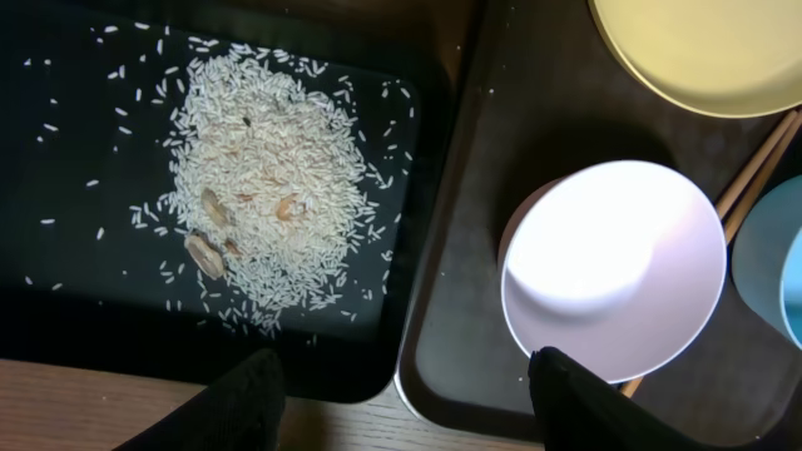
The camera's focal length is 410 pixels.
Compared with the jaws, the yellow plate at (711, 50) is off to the right.
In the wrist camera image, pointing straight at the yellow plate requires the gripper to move up.
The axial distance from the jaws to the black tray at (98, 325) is 12 centimetres.
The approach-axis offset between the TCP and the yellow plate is 18 centimetres.
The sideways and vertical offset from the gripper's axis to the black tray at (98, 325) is 18 centimetres left and 8 centimetres down.
